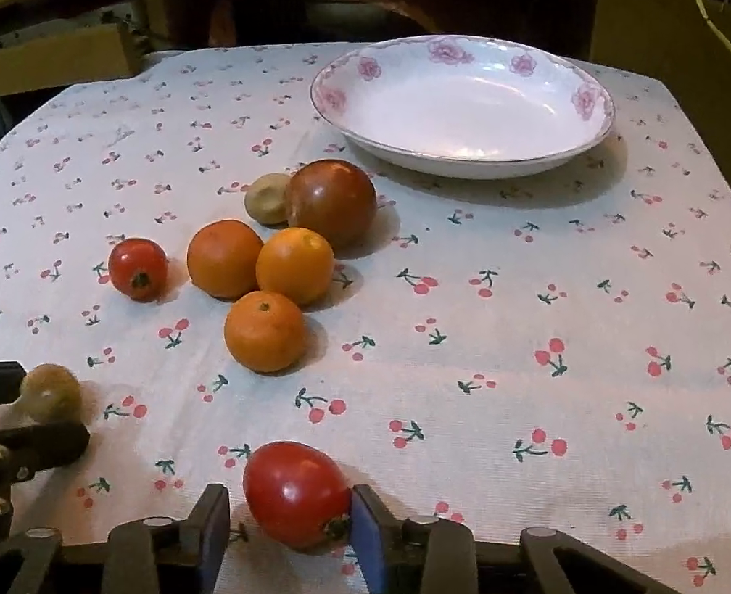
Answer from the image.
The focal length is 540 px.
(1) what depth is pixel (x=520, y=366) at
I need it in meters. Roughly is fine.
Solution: 0.20m
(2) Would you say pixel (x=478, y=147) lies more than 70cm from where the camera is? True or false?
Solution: false
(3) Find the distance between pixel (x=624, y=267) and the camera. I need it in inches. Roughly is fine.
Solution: 9in
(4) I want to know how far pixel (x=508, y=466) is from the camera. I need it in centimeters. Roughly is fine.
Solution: 17cm
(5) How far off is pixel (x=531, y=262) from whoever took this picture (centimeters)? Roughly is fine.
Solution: 24cm
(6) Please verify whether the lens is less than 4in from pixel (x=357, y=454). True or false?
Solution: false
